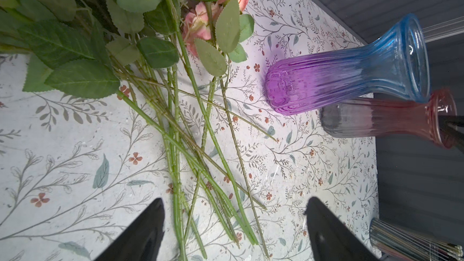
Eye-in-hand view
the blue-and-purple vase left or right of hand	right
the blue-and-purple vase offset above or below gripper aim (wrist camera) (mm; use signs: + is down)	-8
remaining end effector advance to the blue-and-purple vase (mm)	185
